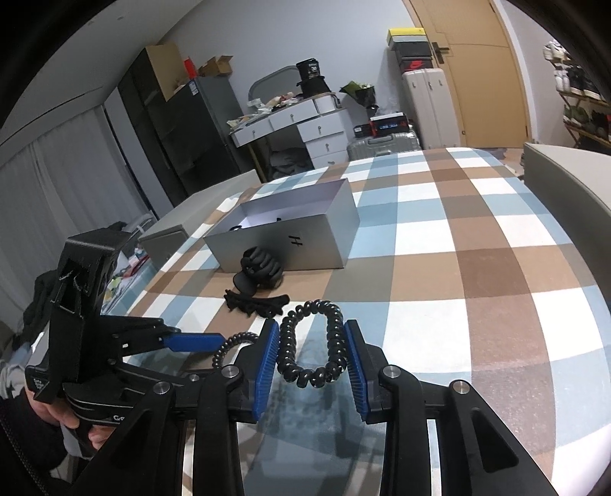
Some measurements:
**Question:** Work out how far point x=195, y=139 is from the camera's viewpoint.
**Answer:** 1.86 metres

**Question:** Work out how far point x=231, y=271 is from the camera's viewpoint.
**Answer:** 0.32 metres

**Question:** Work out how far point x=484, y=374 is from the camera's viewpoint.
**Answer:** 0.11 metres

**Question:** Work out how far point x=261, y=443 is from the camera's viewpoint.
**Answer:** 0.12 metres

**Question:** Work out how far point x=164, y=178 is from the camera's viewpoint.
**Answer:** 2.38 metres

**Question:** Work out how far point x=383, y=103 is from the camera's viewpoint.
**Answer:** 1.63 metres

